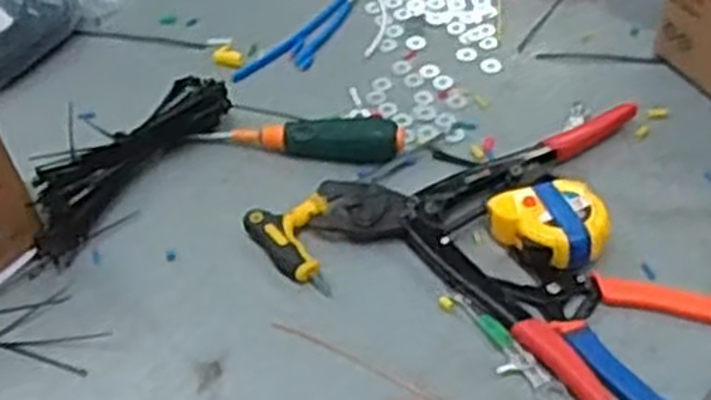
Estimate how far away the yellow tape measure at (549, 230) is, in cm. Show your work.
Edges: (488, 224), (611, 224)
Actual size ~ 8.4 cm
Size in pixels = 611 - 488 = 123 px
Focal length ~ 1000 px
Distance = focal length * actual size / size in pixels = 1000 * 8.4 / 123 = 68.3 cm
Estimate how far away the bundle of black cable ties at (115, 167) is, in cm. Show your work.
Edges: (38, 251), (225, 82)
Actual size ~ 18.8 cm
Size in pixels = sqrt((225 - 38)**2 + (251 - 82)**2) = 252 px
Distance = focal length * actual size / size in pixels = 1000 * 18.8 / 252 = 74.6 cm
